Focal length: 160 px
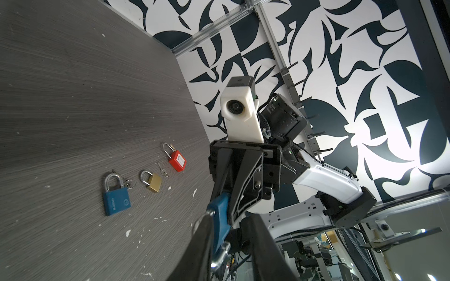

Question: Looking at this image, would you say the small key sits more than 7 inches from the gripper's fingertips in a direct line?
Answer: Yes.

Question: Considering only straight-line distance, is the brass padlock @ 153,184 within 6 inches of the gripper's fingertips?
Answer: No.

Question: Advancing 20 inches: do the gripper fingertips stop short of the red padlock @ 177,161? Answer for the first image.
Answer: No.

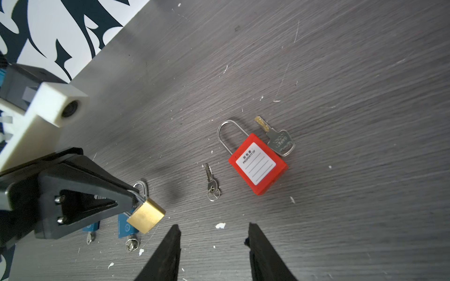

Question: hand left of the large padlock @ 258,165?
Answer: Yes.

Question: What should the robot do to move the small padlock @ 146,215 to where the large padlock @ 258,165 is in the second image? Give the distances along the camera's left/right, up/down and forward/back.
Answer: Right 4.7 inches; up 2.2 inches; back 1.1 inches.

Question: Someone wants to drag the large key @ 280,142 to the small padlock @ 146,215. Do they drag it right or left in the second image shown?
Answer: Left.

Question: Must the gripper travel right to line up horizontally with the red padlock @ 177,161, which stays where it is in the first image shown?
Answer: No.

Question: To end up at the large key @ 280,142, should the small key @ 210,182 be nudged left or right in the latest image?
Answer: Right.

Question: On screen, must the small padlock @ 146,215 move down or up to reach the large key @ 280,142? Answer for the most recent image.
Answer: Up.

